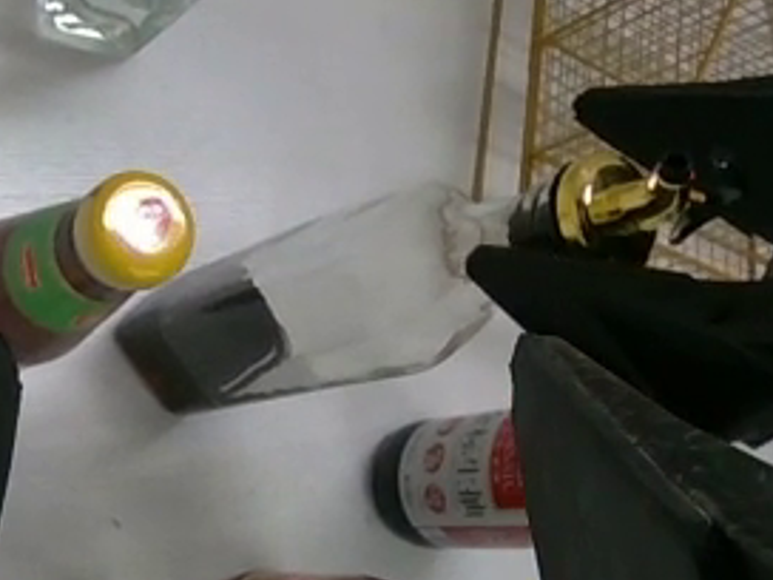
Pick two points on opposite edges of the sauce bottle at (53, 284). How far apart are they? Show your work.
True size ~ 4.6 cm
Opposite edges: (7, 219), (87, 332)
Apparent size = sqrt((87 - 7)**2 + (332 - 219)**2) = 138 px
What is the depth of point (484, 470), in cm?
49.1
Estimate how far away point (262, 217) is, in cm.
56.1
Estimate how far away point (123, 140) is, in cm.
52.8
